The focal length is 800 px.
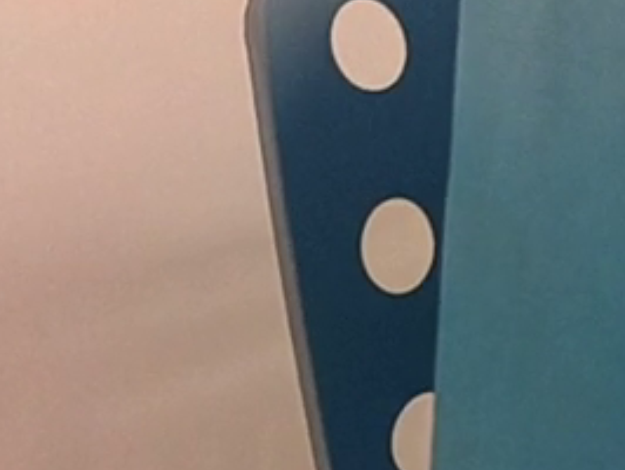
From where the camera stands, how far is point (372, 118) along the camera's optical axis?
0.550 feet

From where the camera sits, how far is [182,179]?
0.515m

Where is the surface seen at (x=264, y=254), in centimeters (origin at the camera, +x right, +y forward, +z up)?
(-3.3, 55.2, -1.4)

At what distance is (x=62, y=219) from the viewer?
18.71 inches

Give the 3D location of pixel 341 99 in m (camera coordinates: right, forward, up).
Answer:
(0.006, 0.164, 0.028)

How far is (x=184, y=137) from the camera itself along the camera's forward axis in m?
0.511

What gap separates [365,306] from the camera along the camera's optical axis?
0.168 meters

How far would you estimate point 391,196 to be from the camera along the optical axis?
17.0 cm

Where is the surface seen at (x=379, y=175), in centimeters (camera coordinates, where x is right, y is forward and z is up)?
(1.4, 16.9, 1.3)

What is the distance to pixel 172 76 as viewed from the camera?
50.1 cm

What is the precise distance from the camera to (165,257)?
0.514m

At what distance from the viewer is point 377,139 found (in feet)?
0.553
